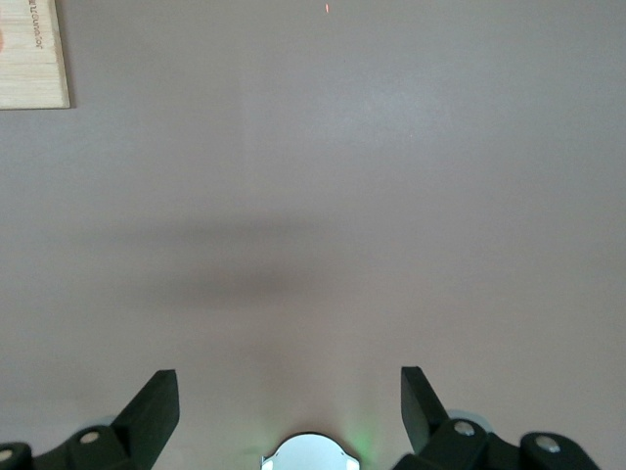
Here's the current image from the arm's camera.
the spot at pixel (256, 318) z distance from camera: 67.9 centimetres
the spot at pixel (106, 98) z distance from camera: 60.6 centimetres
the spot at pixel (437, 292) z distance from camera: 66.0 centimetres
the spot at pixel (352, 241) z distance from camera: 64.5 centimetres
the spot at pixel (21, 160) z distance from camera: 62.9 centimetres
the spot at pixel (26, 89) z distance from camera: 59.7 centimetres
